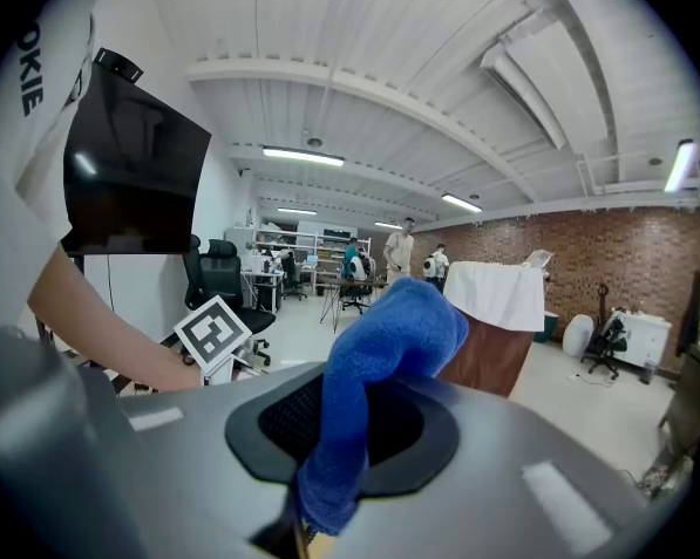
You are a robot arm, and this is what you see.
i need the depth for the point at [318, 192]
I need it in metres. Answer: 4.135 m.
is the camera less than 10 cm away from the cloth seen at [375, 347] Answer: Yes.
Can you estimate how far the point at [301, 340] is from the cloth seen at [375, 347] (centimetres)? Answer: 230.0 cm.
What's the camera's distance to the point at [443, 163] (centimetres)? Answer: 254.6 cm.
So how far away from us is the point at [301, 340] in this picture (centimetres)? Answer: 215.7 cm.
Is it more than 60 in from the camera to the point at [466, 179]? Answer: Yes.
